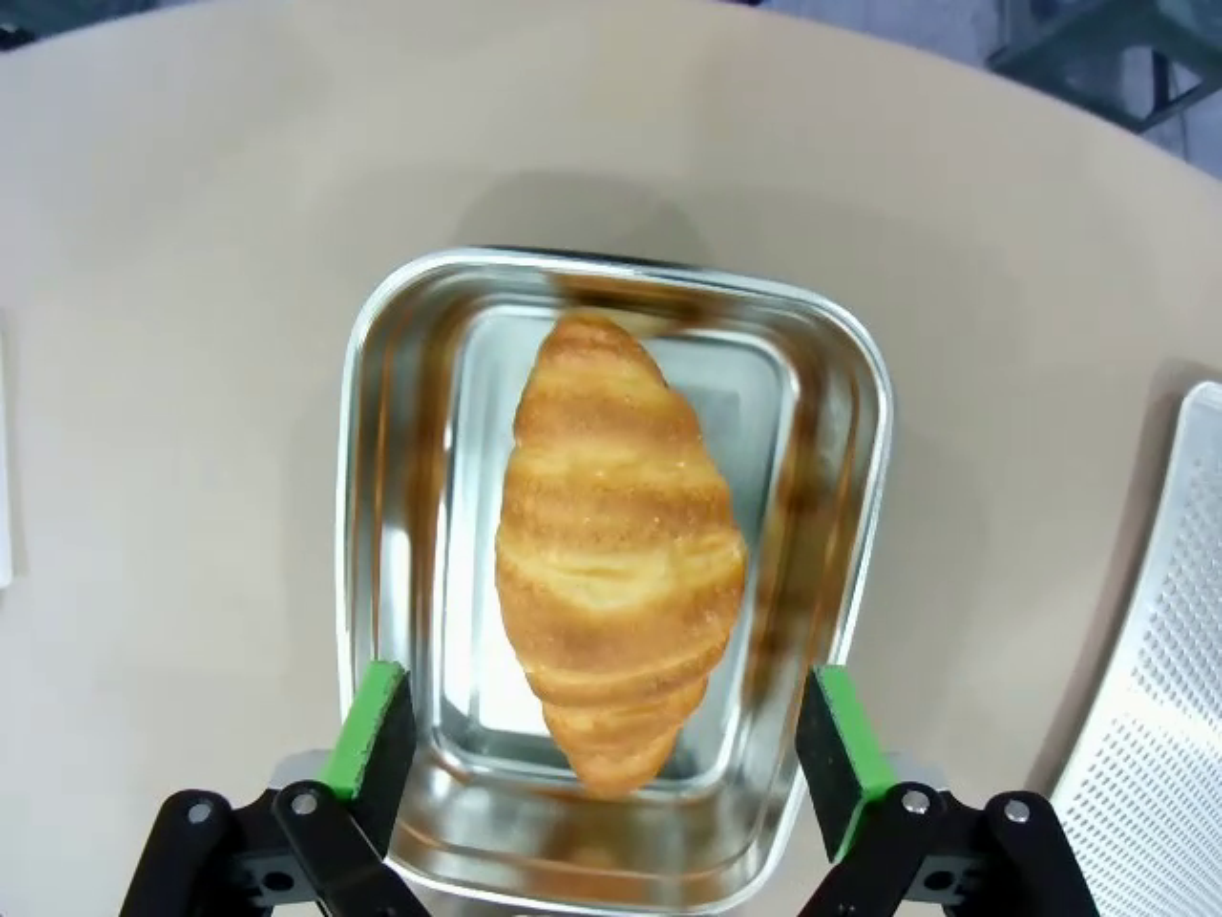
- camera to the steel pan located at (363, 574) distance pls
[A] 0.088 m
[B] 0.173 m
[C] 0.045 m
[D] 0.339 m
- B
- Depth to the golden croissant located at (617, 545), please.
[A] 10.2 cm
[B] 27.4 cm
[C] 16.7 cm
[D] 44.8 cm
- C
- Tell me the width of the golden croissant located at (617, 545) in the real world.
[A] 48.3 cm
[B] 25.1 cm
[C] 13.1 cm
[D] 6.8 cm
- D
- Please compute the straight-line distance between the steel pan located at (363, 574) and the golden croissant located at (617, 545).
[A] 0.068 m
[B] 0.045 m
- A
